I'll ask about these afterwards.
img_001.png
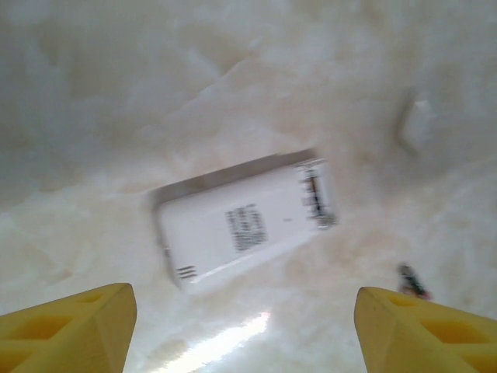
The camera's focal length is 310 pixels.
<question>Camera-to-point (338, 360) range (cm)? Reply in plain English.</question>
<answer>23.7 cm from the camera.</answer>
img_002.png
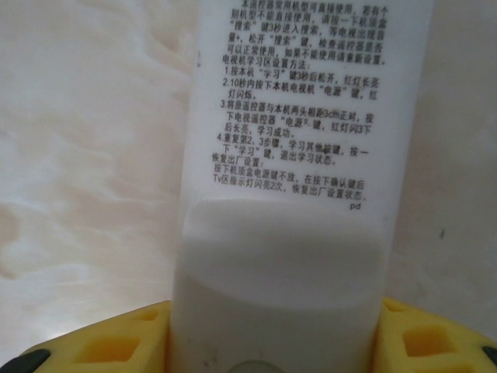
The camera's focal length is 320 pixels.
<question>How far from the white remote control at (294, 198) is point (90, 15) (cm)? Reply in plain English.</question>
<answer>~12.2 cm</answer>
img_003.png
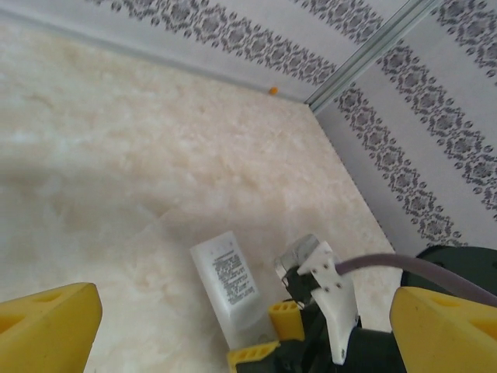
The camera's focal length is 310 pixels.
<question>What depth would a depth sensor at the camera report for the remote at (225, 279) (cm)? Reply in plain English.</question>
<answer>It's about 27.4 cm away.</answer>
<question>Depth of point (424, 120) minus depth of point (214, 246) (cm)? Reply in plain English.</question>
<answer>37.3 cm farther.</answer>
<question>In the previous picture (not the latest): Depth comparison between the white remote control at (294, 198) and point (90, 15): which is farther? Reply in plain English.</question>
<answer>The farther one is point (90, 15).</answer>
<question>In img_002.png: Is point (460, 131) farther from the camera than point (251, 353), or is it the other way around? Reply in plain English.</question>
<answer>Point (460, 131) is further away.</answer>
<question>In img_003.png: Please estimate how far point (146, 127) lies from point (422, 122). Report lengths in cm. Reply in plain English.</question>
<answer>The distance is about 58.0 cm.</answer>
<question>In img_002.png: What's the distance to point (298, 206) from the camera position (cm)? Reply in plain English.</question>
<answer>The depth is 6.5 cm.</answer>
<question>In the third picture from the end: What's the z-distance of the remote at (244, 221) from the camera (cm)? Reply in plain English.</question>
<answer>Looks like 18.1 cm.</answer>
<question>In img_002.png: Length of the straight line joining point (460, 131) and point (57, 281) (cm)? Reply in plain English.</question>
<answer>16.2 cm</answer>
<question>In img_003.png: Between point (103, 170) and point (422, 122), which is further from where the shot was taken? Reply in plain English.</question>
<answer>Farther: point (422, 122)</answer>
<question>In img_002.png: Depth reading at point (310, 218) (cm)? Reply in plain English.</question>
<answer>I'd say 6.4 cm.</answer>
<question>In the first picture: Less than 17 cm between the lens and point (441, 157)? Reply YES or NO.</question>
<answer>NO</answer>
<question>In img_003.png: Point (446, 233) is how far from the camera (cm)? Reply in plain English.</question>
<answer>The depth is 62.8 cm.</answer>
